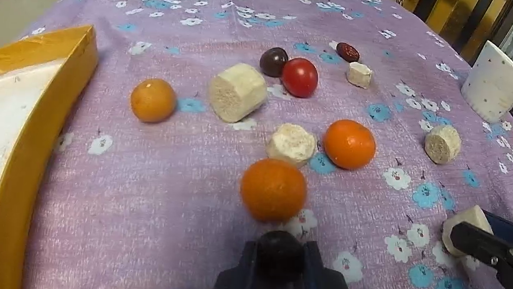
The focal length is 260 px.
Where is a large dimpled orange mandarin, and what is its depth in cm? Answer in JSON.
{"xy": [348, 143], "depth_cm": 15.4}
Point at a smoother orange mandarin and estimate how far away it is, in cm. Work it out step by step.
Pixel: (272, 186)
Edge pixels: (240, 190), (306, 190)
Size in the image = 306 - 240 = 66 px
Real size ≈ 3.3 cm
Depth = focal length · real size / size in the image = 260 · 3.3 / 66 = 13.0 cm
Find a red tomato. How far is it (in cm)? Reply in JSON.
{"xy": [300, 73], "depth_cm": 18.5}
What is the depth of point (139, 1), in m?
0.28
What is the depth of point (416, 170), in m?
0.19
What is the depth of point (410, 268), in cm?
14.0
